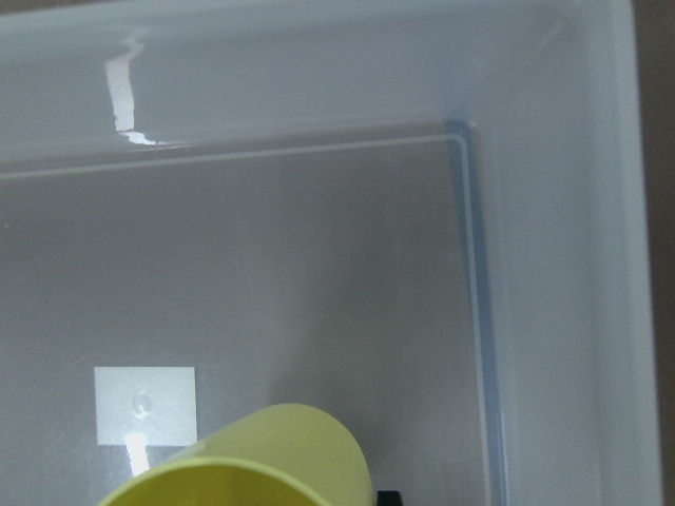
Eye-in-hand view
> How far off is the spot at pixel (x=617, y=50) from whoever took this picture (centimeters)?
Somewhere near 9.7 centimeters.
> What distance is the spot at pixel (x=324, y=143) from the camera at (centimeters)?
The spot at pixel (x=324, y=143) sits about 20.3 centimeters away.
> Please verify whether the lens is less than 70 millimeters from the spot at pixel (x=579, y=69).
No
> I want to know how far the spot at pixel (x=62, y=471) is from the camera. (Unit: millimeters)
Roughly 217 millimeters from the viewpoint.
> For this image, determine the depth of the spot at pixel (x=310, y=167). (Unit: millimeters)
Approximately 204 millimeters.
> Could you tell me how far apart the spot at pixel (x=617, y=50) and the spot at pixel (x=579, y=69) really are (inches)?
Around 0.5 inches.
